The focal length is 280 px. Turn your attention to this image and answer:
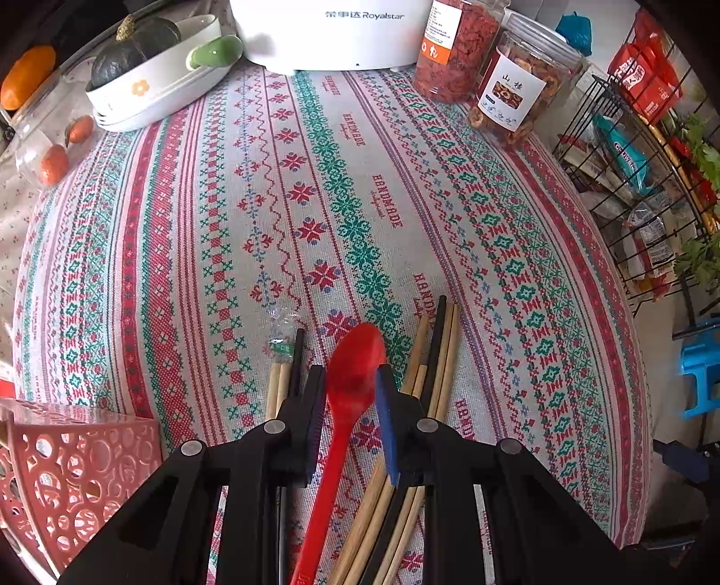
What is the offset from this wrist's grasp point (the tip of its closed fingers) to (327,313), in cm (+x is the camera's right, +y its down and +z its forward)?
(-1.2, -3.0, 1.2)

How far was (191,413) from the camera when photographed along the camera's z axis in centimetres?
12.2

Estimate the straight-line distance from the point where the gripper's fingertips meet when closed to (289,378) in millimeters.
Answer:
30

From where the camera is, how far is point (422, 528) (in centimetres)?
11.1

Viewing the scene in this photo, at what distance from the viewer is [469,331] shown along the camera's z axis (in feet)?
0.473

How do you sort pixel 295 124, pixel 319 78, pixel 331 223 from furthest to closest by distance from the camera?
pixel 319 78, pixel 295 124, pixel 331 223

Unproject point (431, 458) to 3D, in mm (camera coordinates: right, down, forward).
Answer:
(22, 44, 67)

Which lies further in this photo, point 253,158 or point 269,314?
point 253,158

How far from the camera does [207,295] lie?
0.140 m

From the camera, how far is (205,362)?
5.14 inches

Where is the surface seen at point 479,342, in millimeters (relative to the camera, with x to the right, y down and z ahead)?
(71, 21, 142)

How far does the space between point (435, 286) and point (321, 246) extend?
6.8cm

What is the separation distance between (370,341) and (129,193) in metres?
0.219

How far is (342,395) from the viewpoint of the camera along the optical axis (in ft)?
0.409

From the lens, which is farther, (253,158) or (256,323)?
(253,158)

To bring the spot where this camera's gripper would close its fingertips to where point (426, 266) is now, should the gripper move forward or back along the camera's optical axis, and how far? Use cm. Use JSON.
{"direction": "forward", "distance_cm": 2.3}

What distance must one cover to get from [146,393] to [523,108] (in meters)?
0.325

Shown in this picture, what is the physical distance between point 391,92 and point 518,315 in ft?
0.722

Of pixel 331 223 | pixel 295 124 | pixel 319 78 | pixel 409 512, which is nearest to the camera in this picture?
pixel 409 512

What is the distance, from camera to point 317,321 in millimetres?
141

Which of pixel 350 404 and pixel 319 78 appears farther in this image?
pixel 319 78

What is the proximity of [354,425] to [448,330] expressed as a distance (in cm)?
7.0

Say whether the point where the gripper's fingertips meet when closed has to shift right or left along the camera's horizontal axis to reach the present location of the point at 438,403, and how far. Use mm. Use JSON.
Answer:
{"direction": "right", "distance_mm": 45}

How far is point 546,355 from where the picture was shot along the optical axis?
0.141 metres

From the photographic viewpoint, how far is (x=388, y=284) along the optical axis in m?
0.149

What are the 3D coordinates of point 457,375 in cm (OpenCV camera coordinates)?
(5.6, 3.8, 13.6)
